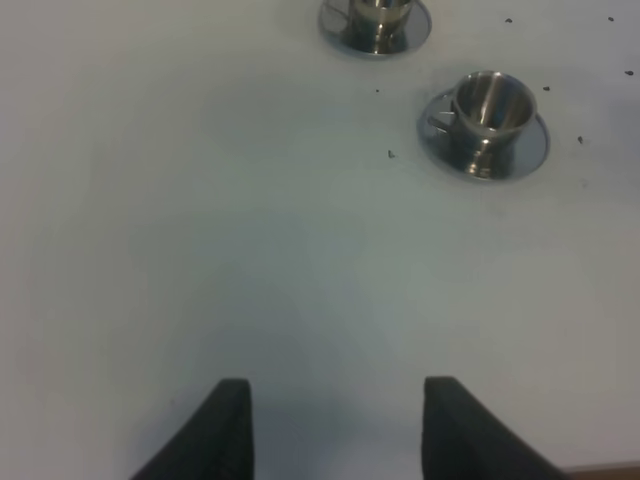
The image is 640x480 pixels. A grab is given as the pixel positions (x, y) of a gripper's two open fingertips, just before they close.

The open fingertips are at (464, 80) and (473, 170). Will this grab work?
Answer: Yes

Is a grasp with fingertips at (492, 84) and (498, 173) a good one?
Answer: Yes

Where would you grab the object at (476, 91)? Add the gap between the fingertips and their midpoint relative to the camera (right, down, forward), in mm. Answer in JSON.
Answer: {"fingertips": [[449, 79], [450, 168]], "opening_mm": 87, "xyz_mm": [90, -89, 444]}

